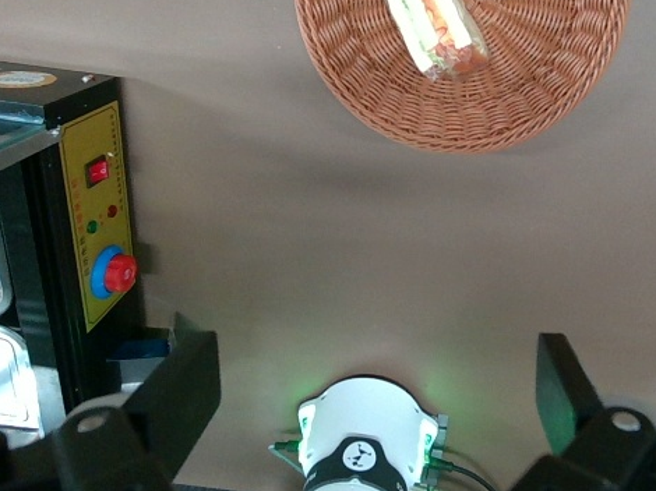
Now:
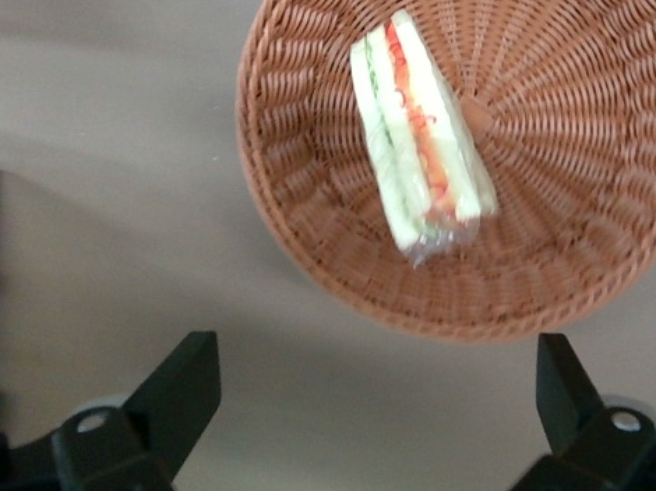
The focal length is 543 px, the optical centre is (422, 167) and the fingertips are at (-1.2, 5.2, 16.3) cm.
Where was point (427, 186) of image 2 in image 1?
[434, 30]
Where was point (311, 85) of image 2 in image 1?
out of view
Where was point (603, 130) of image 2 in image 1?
out of view
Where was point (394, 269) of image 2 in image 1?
[419, 109]
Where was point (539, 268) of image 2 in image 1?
[523, 95]
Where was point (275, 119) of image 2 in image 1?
[322, 7]
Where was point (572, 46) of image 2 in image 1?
out of view
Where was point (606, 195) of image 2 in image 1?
[567, 37]
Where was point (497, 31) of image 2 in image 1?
out of view
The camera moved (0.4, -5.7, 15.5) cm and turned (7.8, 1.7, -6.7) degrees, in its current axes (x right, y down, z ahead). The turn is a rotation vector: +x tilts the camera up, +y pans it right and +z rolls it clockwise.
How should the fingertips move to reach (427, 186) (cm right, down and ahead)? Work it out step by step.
In image 1: (434, 30)
Lens distortion: small
With the camera's turn undone = (434, 30) rotated by (-7.8, -1.7, 6.7) degrees = (429, 108)
Parallax in y = 108 - 186 = -78 px
Pixels from centre = 108 - 167 = -59 px
Depth = (focal length * move down - pixels from centre * move ahead) / parallax = (543 * (-5.7) - (-59) * 15.5) / (-78) = (-3095.1 - (-914.5)) / (-78) = -2180.6 / (-78) = 28.0 cm
Right of the camera = (x - centre x) * depth / focal length = (427 - 422) * 28.0 / 543 = 0.3 cm
Down from the camera = (y - centre y) * depth / focal length = (186 - 167) * 28.0 / 543 = 1.0 cm
Offset = (right, down, depth) - fingertips = (0.3, 1.0, 28.0) - (-1.2, 5.2, 16.3) = (1.5, -4.2, 11.7) cm
Is that point where the fingertips would close? no
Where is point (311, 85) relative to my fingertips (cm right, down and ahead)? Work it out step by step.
In image 1: out of view, so can't triangulate
Depth ≈ 37.4 cm
Right of the camera = (x - centre x) * depth / focal length = (311 - 422) * 37.4 / 543 = -7.6 cm
Down from the camera = (y - centre y) * depth / focal length = (85 - 167) * 37.4 / 543 = -5.6 cm
Offset = (right, down, depth) - fingertips = (-7.6, -5.6, 37.4) - (-1.2, 5.2, 16.3) = (-6.4, -10.8, 21.1) cm
Is that point where the fingertips would close? no
